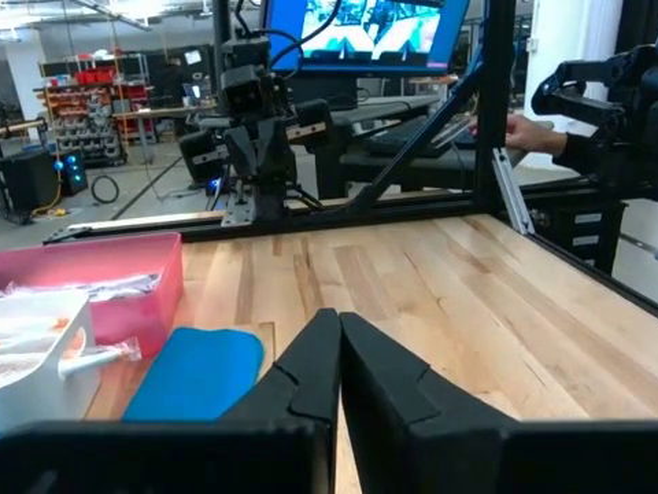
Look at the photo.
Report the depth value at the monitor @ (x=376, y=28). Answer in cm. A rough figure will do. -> About 113 centimeters.
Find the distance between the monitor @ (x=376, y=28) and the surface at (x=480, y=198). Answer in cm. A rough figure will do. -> About 62 centimeters.
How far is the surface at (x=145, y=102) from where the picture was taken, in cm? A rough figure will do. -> About 489 centimeters.
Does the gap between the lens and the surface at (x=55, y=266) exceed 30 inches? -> No.
